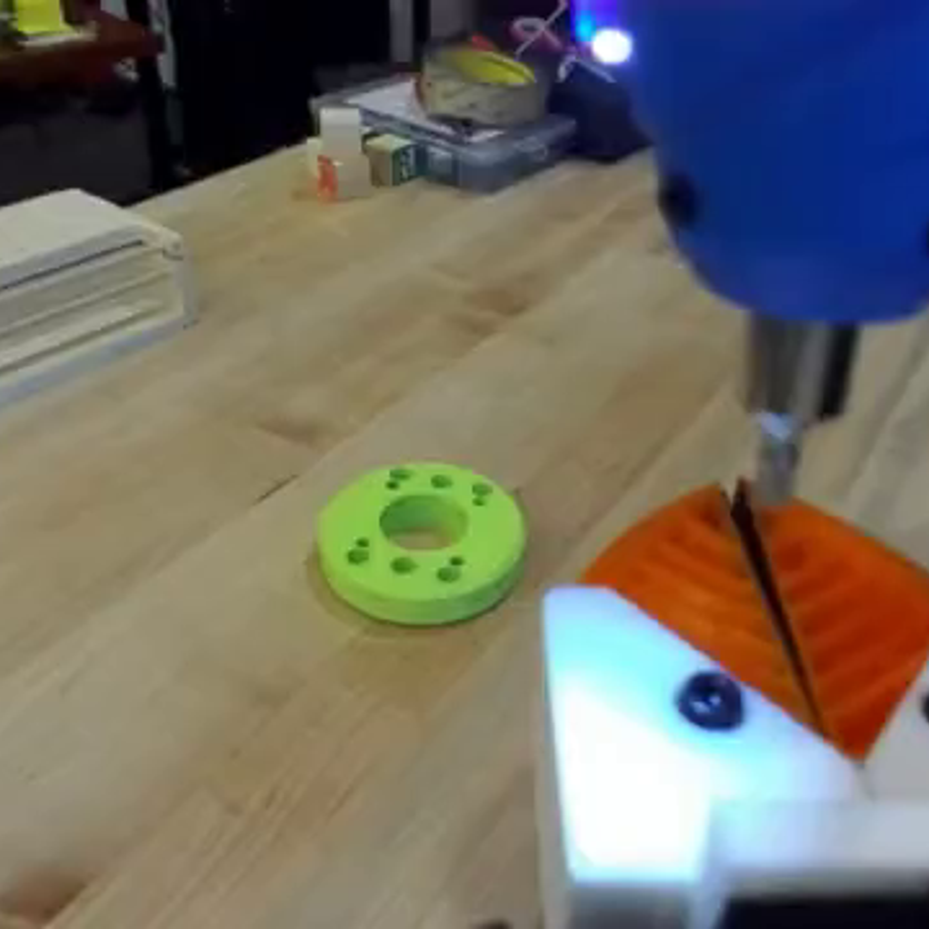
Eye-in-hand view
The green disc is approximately 86 mm in width.
